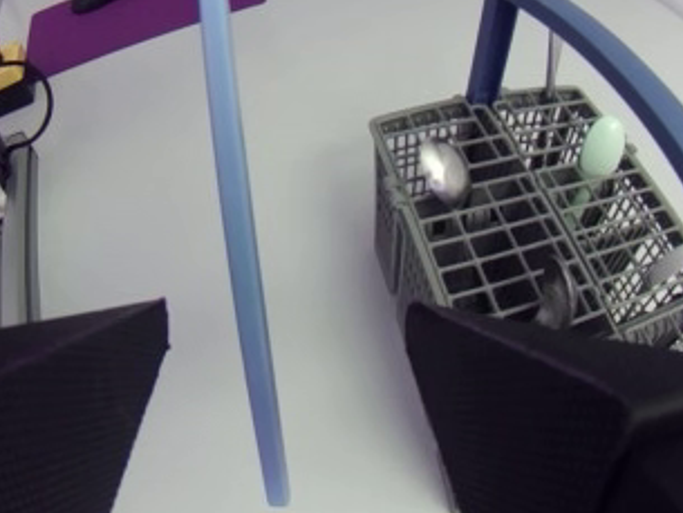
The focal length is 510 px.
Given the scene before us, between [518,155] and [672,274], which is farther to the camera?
[518,155]

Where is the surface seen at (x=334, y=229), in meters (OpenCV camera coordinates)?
(-0.005, -0.021, 0.395)

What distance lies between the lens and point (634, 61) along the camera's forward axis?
154 mm

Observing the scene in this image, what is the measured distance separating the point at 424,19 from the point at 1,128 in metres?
0.538

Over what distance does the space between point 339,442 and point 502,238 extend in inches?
6.22

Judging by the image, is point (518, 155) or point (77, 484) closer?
point (77, 484)

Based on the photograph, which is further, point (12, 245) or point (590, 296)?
point (12, 245)

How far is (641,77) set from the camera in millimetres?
148

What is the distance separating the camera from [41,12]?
26.38 inches

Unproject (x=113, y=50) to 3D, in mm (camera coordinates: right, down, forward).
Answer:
(-294, -261, 570)

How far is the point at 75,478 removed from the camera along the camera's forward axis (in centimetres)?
6.8

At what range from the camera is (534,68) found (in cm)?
50.7

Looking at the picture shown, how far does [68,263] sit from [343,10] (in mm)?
447

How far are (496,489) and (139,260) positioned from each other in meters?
0.359

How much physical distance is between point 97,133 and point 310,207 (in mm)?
253

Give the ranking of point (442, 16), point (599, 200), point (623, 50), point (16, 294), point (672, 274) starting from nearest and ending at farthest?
point (623, 50) < point (672, 274) < point (599, 200) < point (16, 294) < point (442, 16)

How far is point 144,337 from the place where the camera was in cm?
9.9

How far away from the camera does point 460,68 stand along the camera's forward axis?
1.667ft

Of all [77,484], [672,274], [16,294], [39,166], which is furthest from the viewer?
[39,166]

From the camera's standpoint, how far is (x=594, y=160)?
0.242 m

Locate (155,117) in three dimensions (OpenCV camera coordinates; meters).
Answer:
(-0.190, -0.140, 0.484)

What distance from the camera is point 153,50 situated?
1.841ft

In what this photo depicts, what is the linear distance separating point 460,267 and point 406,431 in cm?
12.8
